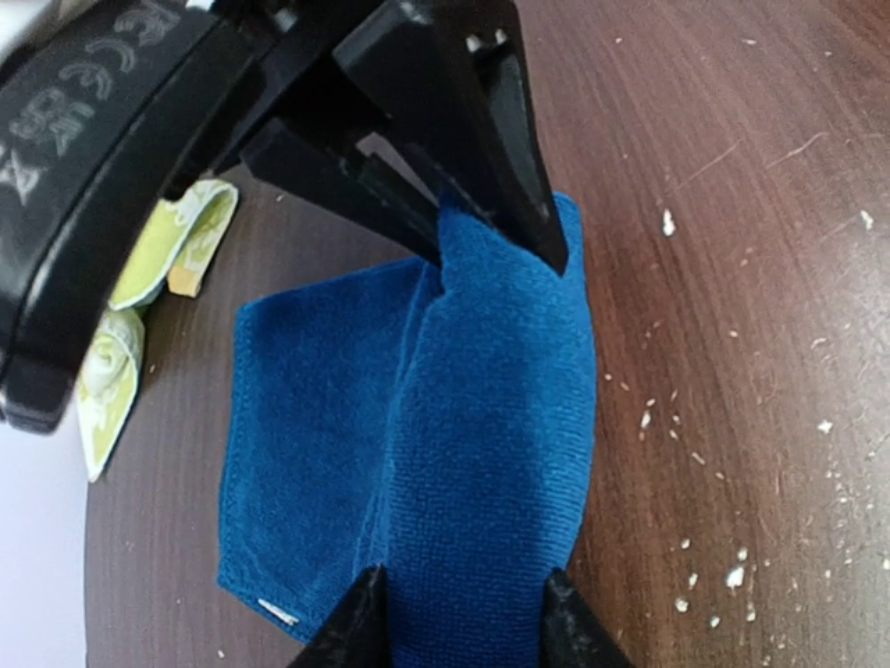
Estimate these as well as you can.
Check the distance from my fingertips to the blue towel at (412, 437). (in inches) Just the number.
1.4
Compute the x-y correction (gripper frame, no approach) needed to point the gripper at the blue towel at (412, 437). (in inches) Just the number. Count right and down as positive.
[-0.4, -1.2]
